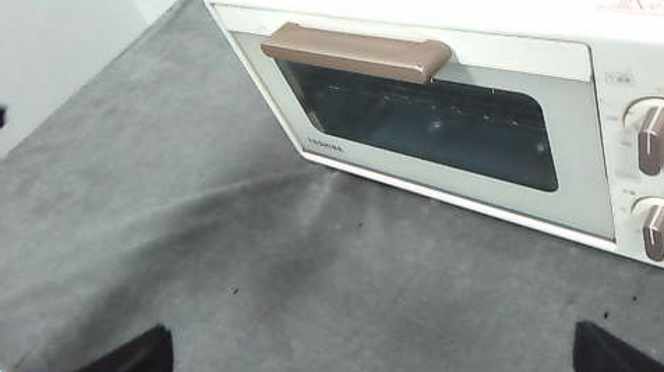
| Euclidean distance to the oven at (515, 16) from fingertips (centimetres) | 24.0 |
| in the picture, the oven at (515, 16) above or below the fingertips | above |
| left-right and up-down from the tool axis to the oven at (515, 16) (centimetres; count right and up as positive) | (7.2, 4.0) |
